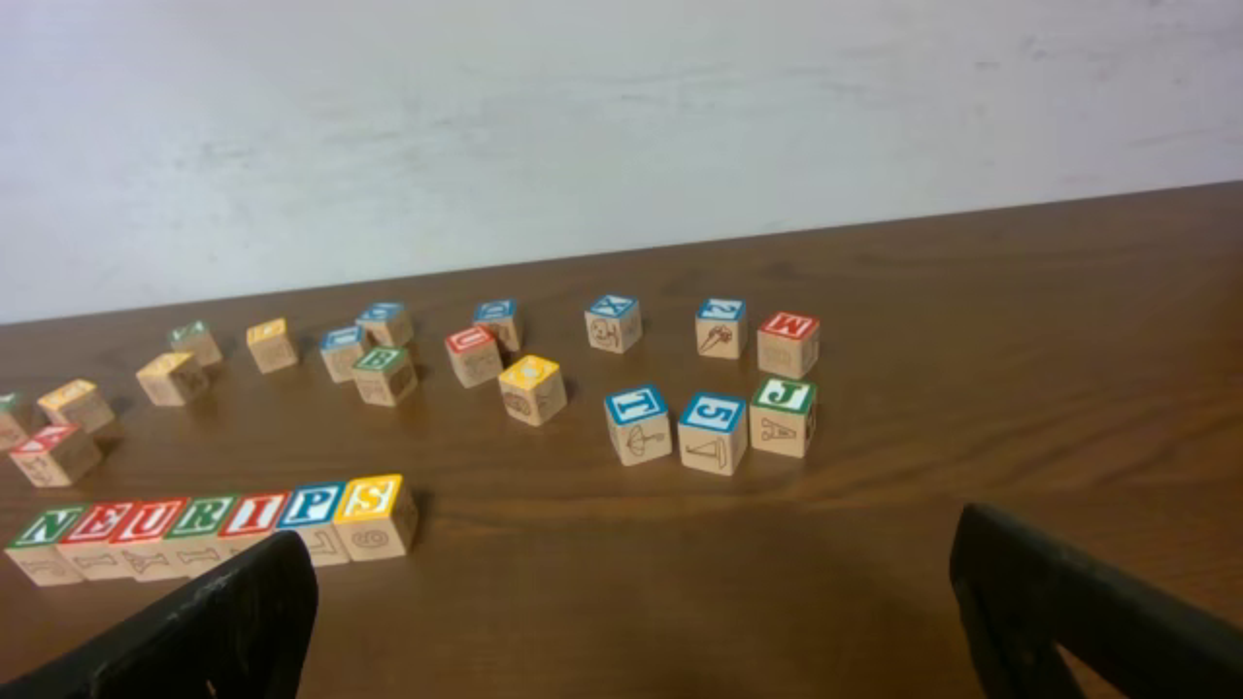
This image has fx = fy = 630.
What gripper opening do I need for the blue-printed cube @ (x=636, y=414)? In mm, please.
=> 32 mm
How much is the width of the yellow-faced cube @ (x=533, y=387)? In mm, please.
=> 41 mm
